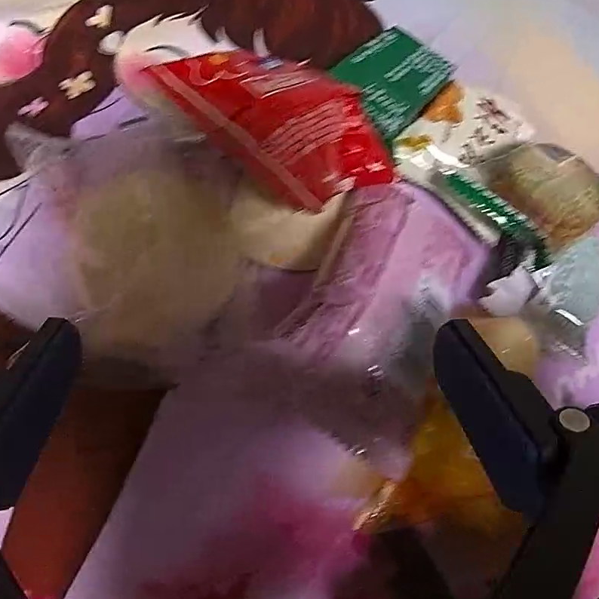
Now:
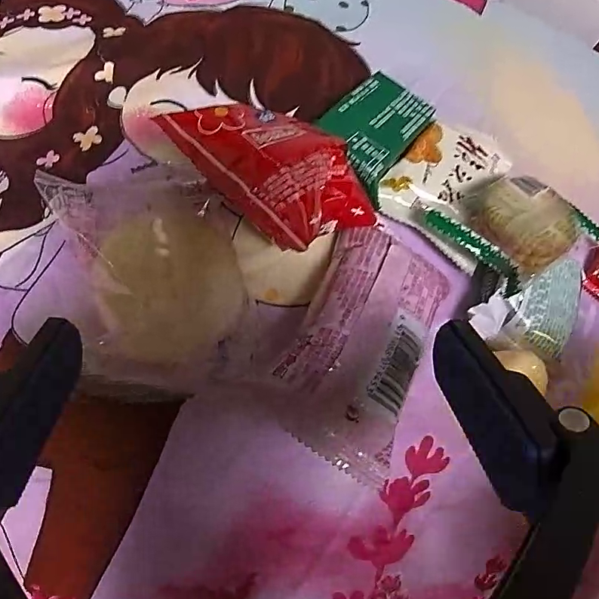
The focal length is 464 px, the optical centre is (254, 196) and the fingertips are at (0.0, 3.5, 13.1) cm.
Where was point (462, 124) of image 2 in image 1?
[483, 86]
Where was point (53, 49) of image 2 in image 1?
out of view
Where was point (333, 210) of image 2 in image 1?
[348, 165]
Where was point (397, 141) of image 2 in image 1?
[416, 97]
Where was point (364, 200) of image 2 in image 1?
[383, 154]
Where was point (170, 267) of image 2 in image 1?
[156, 234]
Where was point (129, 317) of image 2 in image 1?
[109, 290]
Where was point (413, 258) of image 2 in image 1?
[434, 219]
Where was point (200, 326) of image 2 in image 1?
[188, 299]
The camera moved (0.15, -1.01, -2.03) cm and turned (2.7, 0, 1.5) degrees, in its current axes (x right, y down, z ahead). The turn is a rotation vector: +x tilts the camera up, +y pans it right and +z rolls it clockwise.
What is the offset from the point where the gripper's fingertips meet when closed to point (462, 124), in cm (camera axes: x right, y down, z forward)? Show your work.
Match in image 1: (483, 86)
Lens distortion: too large to triangulate
Depth by eye ~ 26.3 cm
Right of the camera ~ 12.9 cm
Down from the camera ~ -4.5 cm
Offset = (right, down, depth) - fingertips = (12.9, -4.5, 26.3) - (0.0, 3.5, 13.1) = (12.9, -8.0, 13.2) cm
Between the fingers? no
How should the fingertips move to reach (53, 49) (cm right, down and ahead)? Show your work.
Match in image 1: out of view, so can't triangulate
Depth by eye ~ 22.9 cm
Right of the camera ~ -11.0 cm
Down from the camera ~ -8.1 cm
Offset = (right, down, depth) - fingertips = (-11.0, -8.1, 22.9) - (0.0, 3.5, 13.1) = (-11.0, -11.6, 9.8) cm
Between the fingers? no
